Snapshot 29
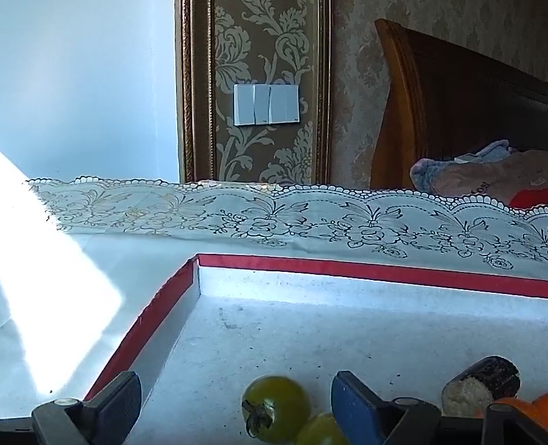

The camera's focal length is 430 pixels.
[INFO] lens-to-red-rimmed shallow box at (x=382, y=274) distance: 315 mm
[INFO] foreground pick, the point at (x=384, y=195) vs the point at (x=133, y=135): the point at (x=384, y=195)
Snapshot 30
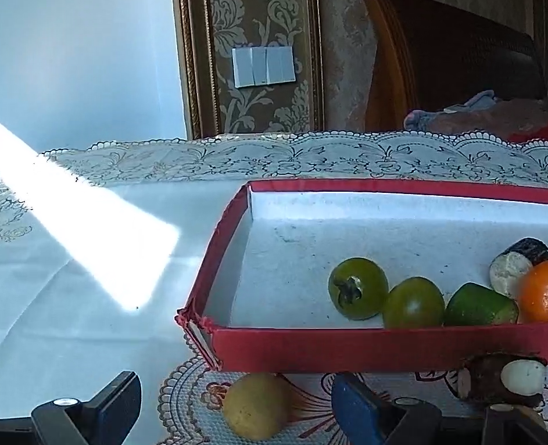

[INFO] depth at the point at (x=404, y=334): 178 mm
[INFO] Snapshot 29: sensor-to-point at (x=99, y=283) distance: 342 mm
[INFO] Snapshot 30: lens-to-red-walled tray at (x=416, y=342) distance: 181 mm
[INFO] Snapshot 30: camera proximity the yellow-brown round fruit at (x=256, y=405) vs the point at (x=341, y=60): the yellow-brown round fruit at (x=256, y=405)
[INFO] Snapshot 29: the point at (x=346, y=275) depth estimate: 316 mm
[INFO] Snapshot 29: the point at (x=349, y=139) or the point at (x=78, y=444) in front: the point at (x=78, y=444)
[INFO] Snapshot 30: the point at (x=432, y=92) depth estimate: 1296 mm
